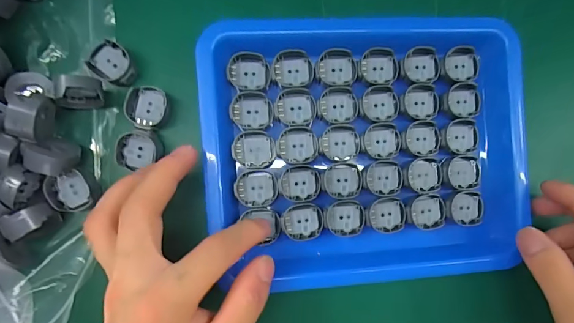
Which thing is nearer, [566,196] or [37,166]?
[566,196]

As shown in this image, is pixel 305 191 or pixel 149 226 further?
pixel 305 191

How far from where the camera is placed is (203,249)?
197 mm

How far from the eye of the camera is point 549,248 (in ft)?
0.642

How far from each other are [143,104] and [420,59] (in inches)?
7.67

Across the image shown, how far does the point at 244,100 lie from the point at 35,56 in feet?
0.455

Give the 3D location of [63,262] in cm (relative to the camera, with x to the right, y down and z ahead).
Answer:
(-14.7, 6.9, 25.4)

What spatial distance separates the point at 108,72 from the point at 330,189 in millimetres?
167

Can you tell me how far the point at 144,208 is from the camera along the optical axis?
0.203 m

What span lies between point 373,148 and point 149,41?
175 millimetres

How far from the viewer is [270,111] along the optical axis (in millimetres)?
251

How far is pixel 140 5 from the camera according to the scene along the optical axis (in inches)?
10.56

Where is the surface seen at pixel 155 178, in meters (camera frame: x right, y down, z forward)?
(-0.072, 0.010, 0.210)

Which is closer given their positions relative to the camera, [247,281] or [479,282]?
[247,281]

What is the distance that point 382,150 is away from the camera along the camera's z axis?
0.248 metres

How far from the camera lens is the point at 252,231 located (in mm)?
214

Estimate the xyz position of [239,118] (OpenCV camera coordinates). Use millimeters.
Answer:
(-30, -28, 252)

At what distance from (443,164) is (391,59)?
3.34 inches

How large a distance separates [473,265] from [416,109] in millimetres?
120

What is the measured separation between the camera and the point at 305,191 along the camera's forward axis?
9.73 inches

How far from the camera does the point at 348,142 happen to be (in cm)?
24.9
